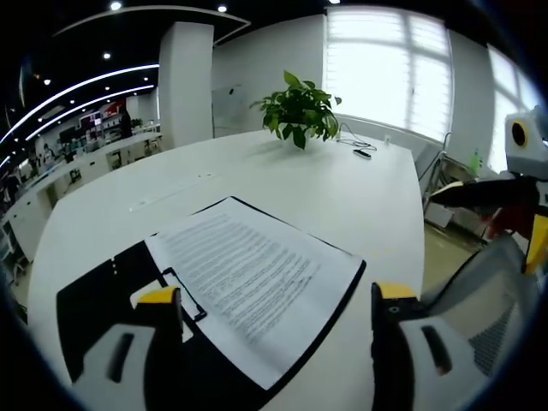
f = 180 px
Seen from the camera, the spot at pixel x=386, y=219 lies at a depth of 1 ft.
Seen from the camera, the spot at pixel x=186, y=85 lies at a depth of 7 ft.
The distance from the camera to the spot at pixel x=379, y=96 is 5 ft.
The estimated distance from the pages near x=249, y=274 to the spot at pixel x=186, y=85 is 9 ft.
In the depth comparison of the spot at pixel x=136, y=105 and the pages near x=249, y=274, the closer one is the pages near x=249, y=274.
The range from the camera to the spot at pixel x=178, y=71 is 6 ft.
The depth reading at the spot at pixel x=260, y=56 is 8 ft.
